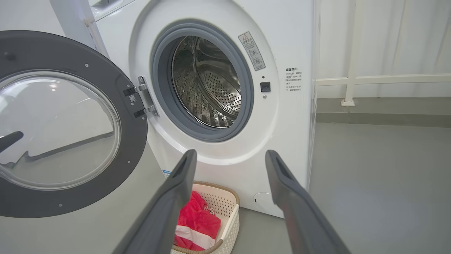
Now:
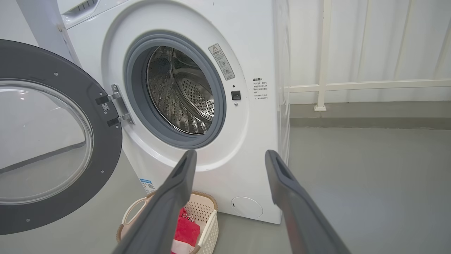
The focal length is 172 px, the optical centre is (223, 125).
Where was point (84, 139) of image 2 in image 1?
[112, 130]
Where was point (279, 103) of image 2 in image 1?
[312, 95]
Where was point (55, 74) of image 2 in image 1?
[86, 65]
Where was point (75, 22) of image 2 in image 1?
[104, 14]
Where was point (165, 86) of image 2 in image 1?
[188, 79]
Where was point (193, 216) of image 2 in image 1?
[213, 209]
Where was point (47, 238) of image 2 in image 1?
[76, 222]
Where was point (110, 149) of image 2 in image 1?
[136, 140]
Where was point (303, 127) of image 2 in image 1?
[329, 123]
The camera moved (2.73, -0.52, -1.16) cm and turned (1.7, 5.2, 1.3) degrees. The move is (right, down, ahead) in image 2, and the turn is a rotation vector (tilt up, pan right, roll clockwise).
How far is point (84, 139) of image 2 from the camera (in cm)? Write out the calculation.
In image 1: (112, 130)
Lens distortion: small
Without the rotation = (112, 130) rotated by (-1.7, -5.2, -1.3) degrees = (88, 138)
Shift in x = 88 - 84 = 4 px, too small to triangulate
Depth: about 46.8 cm
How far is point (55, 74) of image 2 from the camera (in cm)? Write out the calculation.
In image 1: (86, 65)
Lens distortion: too large to triangulate
Depth: about 40.7 cm
